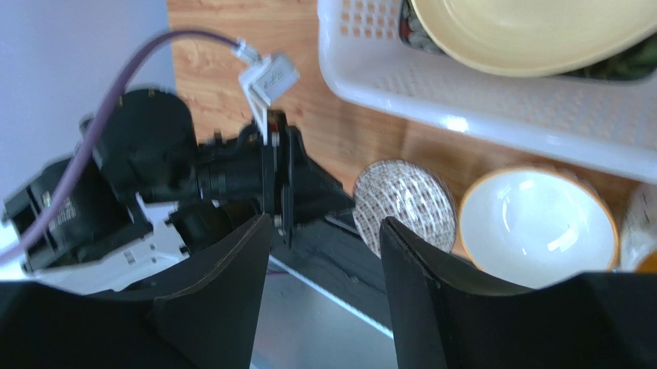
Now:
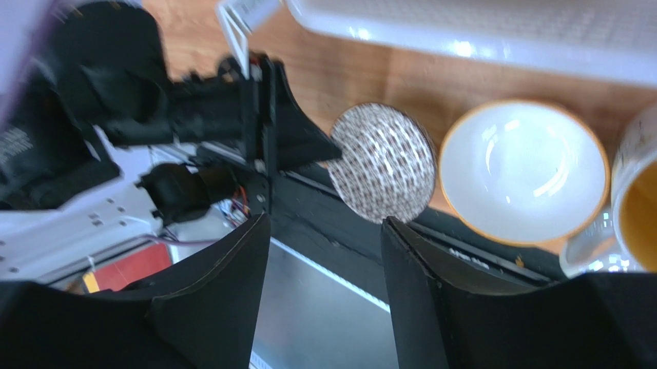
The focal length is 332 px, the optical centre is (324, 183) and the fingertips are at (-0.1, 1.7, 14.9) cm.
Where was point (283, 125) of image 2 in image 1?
[300, 183]
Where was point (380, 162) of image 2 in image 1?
[400, 207]
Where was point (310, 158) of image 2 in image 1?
[325, 210]
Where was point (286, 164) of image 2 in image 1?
[302, 218]
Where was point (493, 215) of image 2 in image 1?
[509, 265]
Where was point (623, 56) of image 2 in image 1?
[625, 152]
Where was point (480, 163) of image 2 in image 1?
[497, 218]
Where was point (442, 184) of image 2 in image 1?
[461, 236]
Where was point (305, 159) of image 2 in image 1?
[321, 211]
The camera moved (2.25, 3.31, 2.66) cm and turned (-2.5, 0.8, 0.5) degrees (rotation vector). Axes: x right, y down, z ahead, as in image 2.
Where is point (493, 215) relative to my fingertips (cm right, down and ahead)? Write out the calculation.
Same point in image 1: (509, 265)
Lens distortion: small
Corrected for the turn = (509, 265) rotated by (2.5, -0.8, -0.5) degrees = (502, 248)
Disparity in y = 248 − 215 = 33 px
Pixels from centre = 248 − 183 = 65 px
Depth = (focal length × move down − pixels from centre × move ahead) / disparity = (332 × 3.31 − 65 × 2.66) / 33 = (1098.92 − 172.9) / 33 = 926.02 / 33 = 28.1 cm
Right of the camera = (x − centre x) × depth / focal length = (493 − 324) × 28.1 / 332 = 14.3 cm
Down from the camera = (y − centre y) × depth / focal length = (215 − 183) × 28.1 / 332 = 2.7 cm
Offset = (right, down, depth) − fingertips = (14.3, 2.7, 28.1) − (-0.1, 1.7, 14.9) = (14.4, 1.0, 13.2) cm
Would the fingertips close on that exact spot? no
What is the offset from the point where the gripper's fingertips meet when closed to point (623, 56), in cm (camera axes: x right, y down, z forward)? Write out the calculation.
Same point in image 1: (625, 152)
Lens distortion: small
Corrected for the turn = (625, 152) rotated by (2.5, -0.8, -0.5) degrees = (618, 135)
Disparity in y = 135 − 56 = 79 px
Pixels from centre = 135 − 183 = -48 px
Depth = (focal length × move down − pixels from centre × move ahead) / disparity = (332 × 3.31 − (-48) × 2.66) / 79 = (1098.92 − (-127.68)) / 79 = 1226.6 / 79 = 15.5 cm
Right of the camera ≈ 14.1 cm
Down from the camera ≈ -6.0 cm
Offset = (right, down, depth) − fingertips = (14.1, -6.0, 15.5) − (-0.1, 1.7, 14.9) = (14.2, -7.7, 0.6) cm
Would the fingertips close on that exact spot? no
